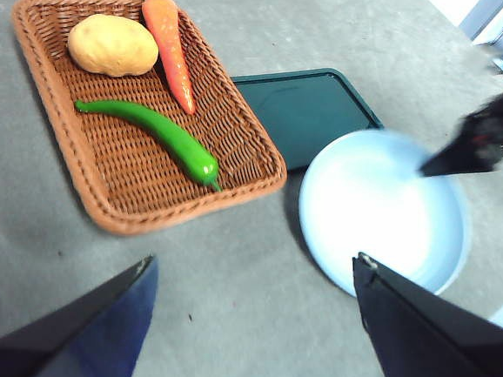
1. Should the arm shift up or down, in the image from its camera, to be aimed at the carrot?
up
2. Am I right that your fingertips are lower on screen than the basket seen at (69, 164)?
yes
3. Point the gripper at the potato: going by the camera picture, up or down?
up
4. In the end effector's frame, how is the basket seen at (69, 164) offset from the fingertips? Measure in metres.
0.151 to the left, 0.023 down, 0.191 forward
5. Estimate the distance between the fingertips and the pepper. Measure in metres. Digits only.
0.312
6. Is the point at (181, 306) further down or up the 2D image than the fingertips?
down
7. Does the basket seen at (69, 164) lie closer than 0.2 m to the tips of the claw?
no
